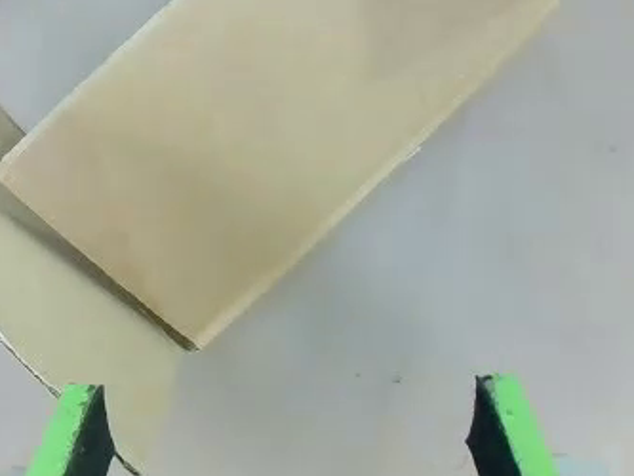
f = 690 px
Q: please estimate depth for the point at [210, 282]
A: 292 millimetres
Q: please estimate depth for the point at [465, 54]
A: 295 millimetres
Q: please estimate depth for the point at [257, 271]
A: 300 millimetres
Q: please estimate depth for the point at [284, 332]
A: 412 millimetres
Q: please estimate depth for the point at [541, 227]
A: 434 millimetres
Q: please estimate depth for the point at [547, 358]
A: 444 millimetres
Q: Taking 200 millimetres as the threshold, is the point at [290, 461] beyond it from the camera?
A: Yes
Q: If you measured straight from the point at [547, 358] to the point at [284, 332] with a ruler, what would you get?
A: 180 millimetres
